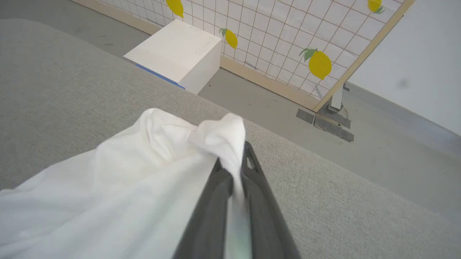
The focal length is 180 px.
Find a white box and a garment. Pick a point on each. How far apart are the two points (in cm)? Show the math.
White box: pixel (180, 52), depth ≈ 63.2 cm
Garment: pixel (104, 206), depth ≈ 13.3 cm
Offset across the image ≈ 34.3 cm
Depth offset = 63.2 - 13.3 = 49.9 cm
Total distance = √(offset across the image² + depth offset²) = √(34.3² + 49.9²) = 60.6 cm
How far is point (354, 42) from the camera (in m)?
0.500
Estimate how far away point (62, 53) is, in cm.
27.3
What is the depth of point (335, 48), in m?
0.538
